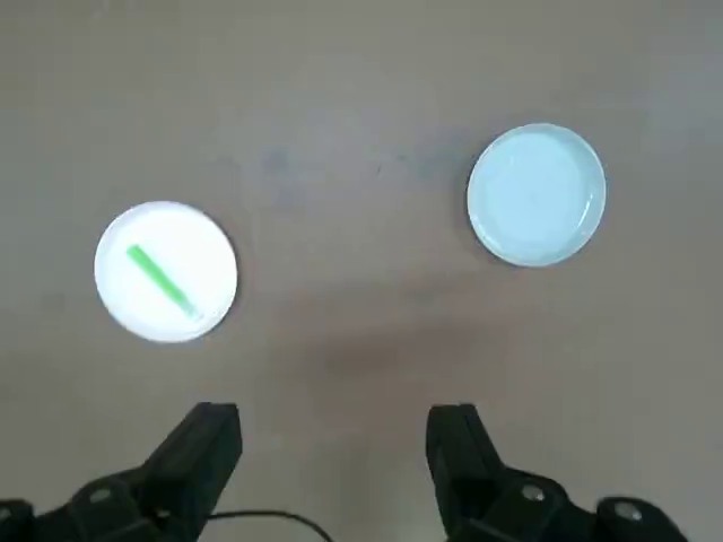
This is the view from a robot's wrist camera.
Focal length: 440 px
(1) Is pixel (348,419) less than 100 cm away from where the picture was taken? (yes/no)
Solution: Yes
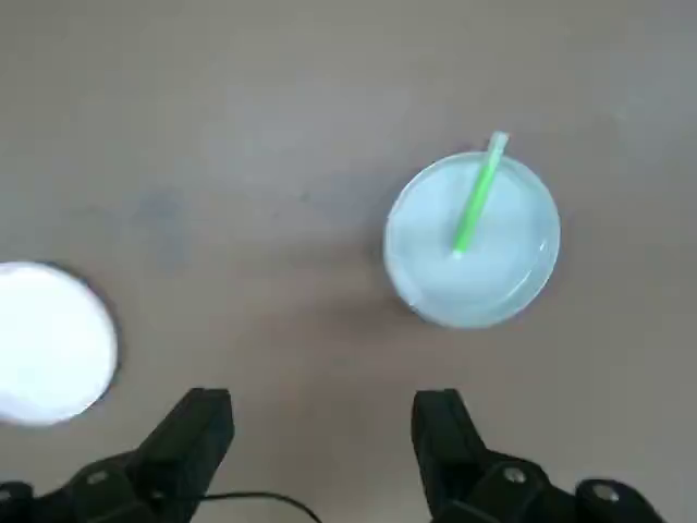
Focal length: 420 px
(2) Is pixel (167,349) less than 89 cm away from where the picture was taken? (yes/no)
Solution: Yes
